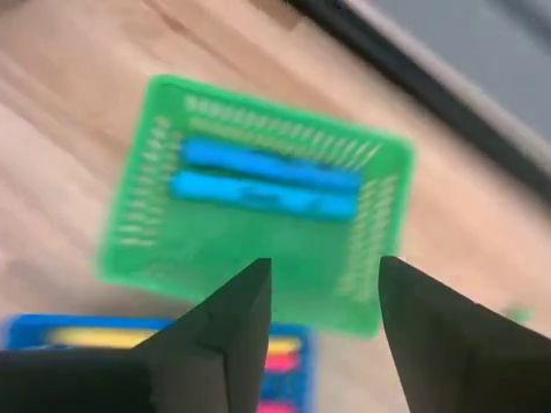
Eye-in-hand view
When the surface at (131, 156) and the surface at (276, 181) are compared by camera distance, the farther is the surface at (276, 181).
